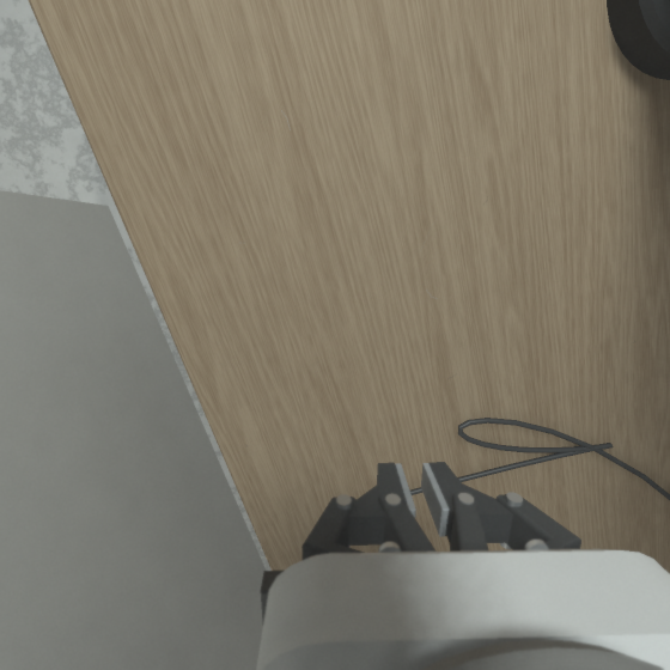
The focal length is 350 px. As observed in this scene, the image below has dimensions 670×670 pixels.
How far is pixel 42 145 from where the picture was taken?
0.705 metres

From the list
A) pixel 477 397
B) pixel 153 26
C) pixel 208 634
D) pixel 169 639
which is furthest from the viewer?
pixel 208 634

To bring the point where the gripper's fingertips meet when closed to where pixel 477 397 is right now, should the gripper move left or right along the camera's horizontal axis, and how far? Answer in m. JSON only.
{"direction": "right", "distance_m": 0.067}

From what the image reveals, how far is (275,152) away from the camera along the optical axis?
187mm

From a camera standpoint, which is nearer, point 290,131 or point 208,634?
point 290,131

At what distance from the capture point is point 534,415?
0.239 meters

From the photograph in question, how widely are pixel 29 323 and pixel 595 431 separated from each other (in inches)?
25.65

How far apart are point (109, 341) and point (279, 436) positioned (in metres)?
0.543

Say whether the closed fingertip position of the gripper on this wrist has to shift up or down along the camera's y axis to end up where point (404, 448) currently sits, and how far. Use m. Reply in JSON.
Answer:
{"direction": "down", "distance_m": 0.026}

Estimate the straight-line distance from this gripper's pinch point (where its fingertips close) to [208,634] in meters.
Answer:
0.815

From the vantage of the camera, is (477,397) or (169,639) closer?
(477,397)

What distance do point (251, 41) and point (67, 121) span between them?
0.772m

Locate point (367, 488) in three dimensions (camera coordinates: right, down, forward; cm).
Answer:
(2.4, 11.0, 24.9)

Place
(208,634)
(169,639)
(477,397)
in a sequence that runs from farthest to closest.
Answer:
(208,634)
(169,639)
(477,397)

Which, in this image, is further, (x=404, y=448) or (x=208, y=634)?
(x=208, y=634)

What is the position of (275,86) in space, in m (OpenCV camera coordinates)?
(-0.030, -0.127, 0.179)

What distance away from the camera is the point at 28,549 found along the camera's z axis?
0.397 meters

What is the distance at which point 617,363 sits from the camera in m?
0.231

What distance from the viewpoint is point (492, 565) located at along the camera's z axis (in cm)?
7.1

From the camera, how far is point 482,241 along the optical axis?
0.205 metres

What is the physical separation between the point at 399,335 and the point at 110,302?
2.123 ft

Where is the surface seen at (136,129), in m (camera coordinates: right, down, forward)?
(-0.103, -0.107, 0.181)

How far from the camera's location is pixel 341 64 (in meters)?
0.177

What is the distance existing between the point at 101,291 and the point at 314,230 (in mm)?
612

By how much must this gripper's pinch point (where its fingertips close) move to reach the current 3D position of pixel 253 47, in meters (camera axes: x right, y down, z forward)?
(-0.069, -0.196, 0.043)

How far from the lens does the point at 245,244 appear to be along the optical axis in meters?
0.199

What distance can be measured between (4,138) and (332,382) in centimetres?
91.9
